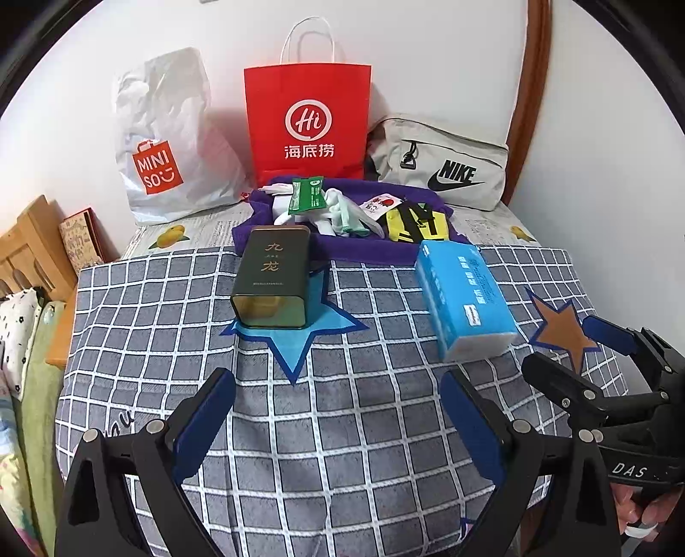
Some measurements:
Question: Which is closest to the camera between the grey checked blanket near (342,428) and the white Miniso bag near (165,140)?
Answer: The grey checked blanket, it seems.

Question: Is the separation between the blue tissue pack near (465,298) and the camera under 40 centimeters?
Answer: Yes.

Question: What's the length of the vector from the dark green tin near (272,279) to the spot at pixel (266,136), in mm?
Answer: I'd say 331 millimeters.

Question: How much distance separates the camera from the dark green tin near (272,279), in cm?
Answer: The dark green tin near (272,279) sits about 27.0 centimeters away.

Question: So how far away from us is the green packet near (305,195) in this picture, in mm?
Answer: Depth: 386 millimeters.

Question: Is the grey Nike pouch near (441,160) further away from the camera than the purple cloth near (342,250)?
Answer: Yes.

